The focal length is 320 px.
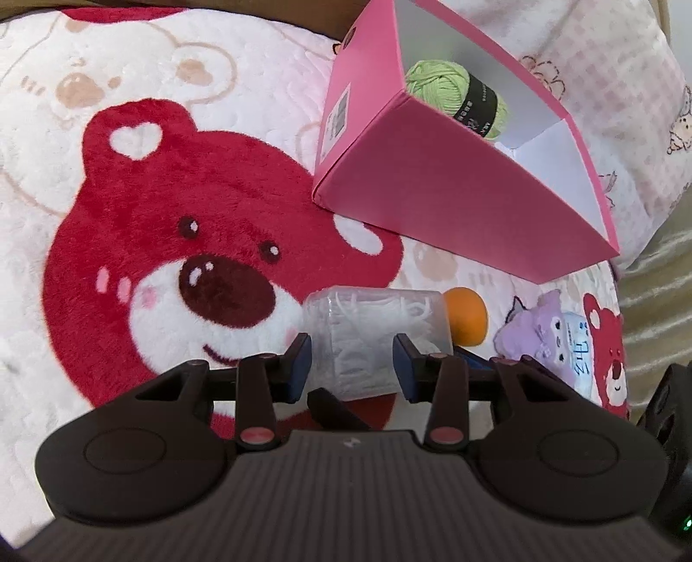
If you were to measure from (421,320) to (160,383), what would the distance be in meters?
0.141

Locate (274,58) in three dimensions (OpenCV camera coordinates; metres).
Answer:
(-0.066, -0.184, 0.237)

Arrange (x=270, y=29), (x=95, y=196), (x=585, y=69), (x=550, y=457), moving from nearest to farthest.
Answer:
(x=550, y=457) → (x=95, y=196) → (x=270, y=29) → (x=585, y=69)

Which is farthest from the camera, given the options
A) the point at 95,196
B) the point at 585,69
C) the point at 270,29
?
the point at 585,69

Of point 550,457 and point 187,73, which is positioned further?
point 187,73

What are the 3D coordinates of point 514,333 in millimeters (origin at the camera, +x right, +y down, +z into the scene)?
(142, 58, 248)

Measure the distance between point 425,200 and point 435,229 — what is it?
1.56 inches

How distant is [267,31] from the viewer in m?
0.241

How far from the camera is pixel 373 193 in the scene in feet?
0.635

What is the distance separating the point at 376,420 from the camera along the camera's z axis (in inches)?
7.25

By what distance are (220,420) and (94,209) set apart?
0.447ft

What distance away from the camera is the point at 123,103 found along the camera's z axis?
164 millimetres

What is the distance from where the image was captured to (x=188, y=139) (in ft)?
0.594

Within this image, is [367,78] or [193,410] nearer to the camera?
[193,410]

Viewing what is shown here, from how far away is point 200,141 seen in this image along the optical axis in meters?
0.185

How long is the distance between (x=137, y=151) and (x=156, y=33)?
13.7cm

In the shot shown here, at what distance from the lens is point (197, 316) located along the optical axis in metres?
0.154

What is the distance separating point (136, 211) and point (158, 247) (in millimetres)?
27

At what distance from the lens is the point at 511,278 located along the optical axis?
0.300 m

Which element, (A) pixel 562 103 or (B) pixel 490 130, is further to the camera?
(A) pixel 562 103

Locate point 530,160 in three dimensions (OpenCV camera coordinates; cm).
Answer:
(24.3, -14.2, 36.7)

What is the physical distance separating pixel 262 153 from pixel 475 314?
0.619ft

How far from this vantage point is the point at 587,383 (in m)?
0.283
